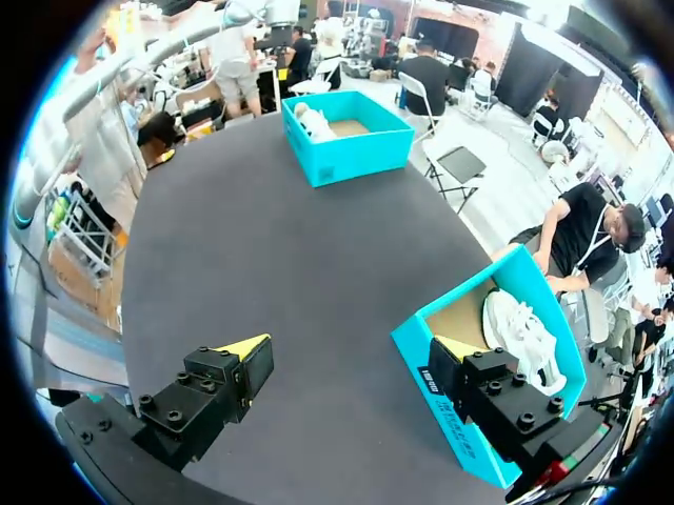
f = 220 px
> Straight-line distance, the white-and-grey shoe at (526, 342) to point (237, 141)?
1054 mm
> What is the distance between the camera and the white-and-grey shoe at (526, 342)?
298 mm
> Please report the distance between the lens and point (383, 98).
2825 mm
